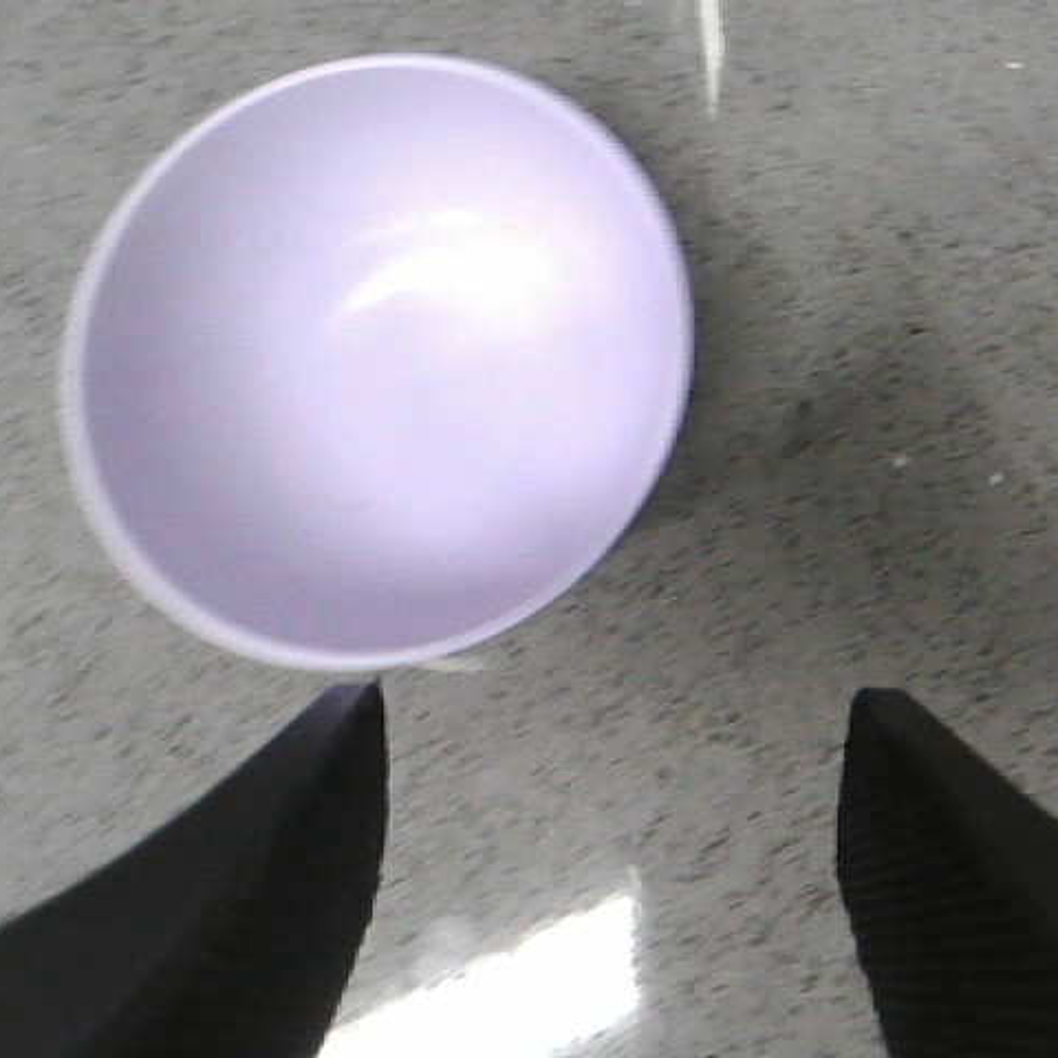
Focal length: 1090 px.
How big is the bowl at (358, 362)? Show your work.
Actual span ≈ 13.5 cm
Endpoints: (65, 362), (688, 362)
Span in pixels = 688 - 65 = 623 px
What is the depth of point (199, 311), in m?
0.263
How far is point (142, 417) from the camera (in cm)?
25.0
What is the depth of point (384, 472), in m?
0.277
